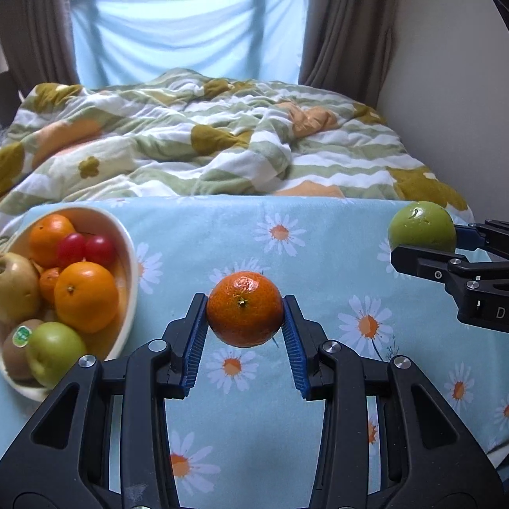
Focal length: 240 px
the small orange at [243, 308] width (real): 3.5cm
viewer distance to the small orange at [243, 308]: 9.9cm
